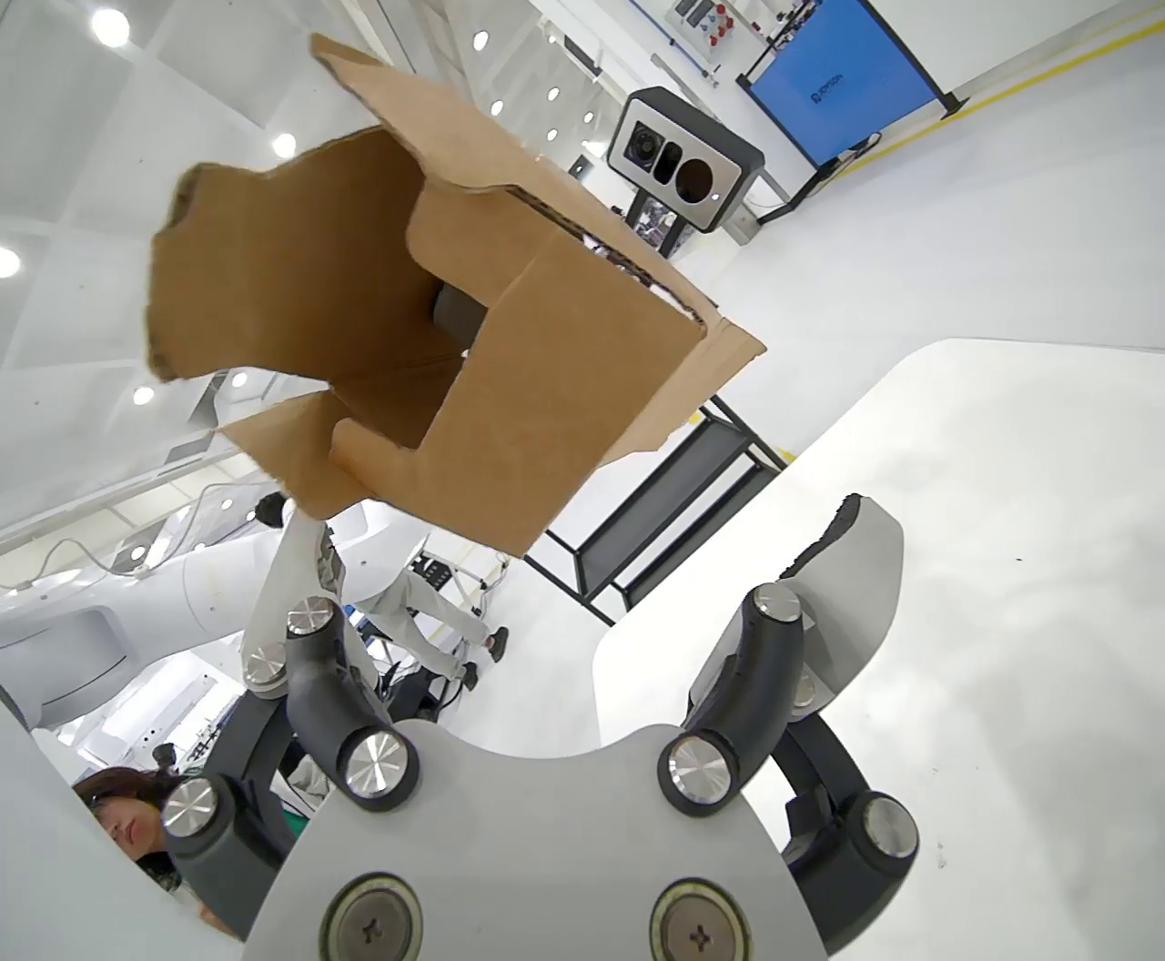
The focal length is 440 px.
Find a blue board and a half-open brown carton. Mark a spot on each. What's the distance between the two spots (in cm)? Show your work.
Blue board: at (839, 81), depth ≈ 265.3 cm
Half-open brown carton: at (317, 265), depth ≈ 8.6 cm
Offset across the image ≈ 317.6 cm
Depth offset = 265.3 - 8.6 = 256.7 cm
Straight-line distance = sqrt(offset across the image^2 + depth offset^2) = sqrt(317.6^2 + 256.7^2) = 408.4 cm
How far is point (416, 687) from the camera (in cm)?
248.5
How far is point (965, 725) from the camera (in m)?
0.25
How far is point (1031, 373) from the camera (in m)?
0.35
